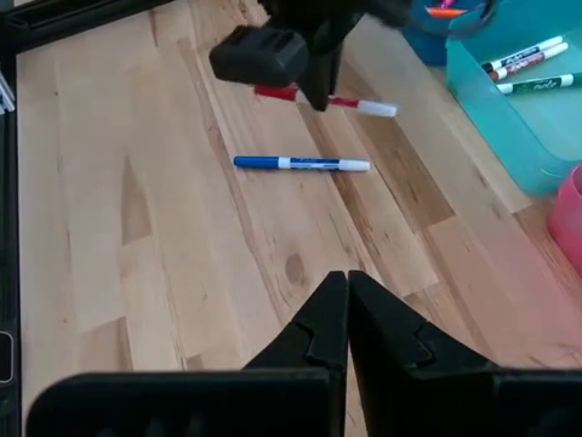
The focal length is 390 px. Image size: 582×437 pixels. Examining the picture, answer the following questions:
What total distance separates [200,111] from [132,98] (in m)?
0.093

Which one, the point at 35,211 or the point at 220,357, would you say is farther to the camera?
the point at 35,211

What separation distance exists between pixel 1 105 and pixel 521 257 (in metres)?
0.606

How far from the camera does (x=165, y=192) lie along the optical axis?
409 millimetres

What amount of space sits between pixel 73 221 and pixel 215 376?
43.1 centimetres

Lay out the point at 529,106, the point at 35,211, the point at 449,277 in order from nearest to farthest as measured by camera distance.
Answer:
the point at 449,277, the point at 529,106, the point at 35,211

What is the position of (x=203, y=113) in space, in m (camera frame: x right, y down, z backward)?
(-0.099, -0.119, -0.453)

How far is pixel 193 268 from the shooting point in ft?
1.196

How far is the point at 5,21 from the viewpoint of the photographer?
0.528 m

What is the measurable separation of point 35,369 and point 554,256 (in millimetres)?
452

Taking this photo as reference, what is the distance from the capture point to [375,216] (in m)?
0.361

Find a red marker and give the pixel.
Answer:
(357, 106)

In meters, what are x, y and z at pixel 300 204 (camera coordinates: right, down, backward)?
(0.009, -0.013, -0.378)

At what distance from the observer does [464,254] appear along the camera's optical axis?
0.331 metres

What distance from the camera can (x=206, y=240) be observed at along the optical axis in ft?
1.233

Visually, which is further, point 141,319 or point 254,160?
point 254,160

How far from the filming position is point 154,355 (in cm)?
33.3

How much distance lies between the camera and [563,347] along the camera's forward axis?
0.286 m
